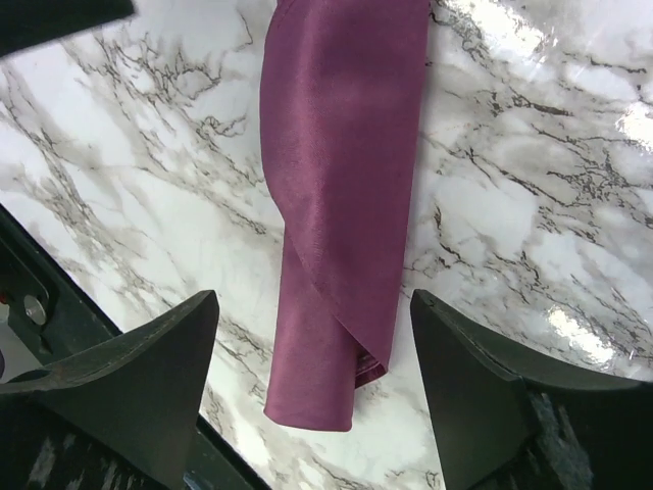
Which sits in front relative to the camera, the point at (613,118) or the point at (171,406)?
The point at (171,406)

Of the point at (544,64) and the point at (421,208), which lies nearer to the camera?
The point at (544,64)

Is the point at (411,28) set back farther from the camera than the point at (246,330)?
No

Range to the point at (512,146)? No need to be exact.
16 centimetres

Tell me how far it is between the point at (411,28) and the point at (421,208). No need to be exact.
7 centimetres

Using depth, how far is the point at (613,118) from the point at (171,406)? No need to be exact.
17 centimetres

